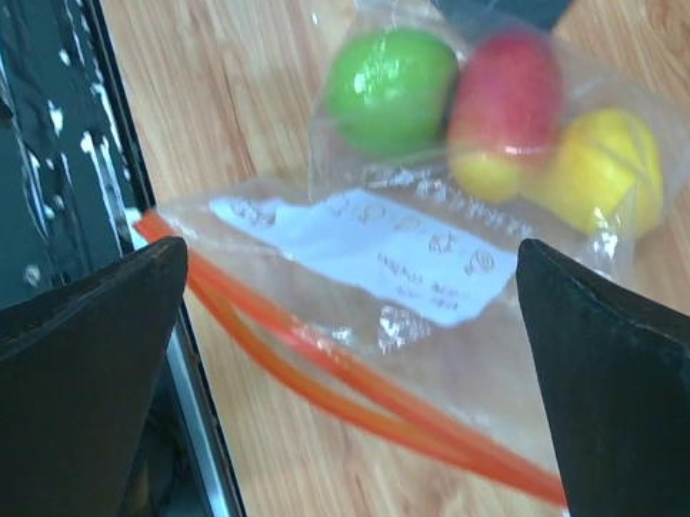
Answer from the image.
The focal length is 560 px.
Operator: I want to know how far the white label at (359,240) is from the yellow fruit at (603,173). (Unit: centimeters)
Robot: approximately 14.4 centimeters
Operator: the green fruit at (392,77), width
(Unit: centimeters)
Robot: approximately 6.7 centimeters
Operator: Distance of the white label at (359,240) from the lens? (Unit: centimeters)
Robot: approximately 24.3 centimeters
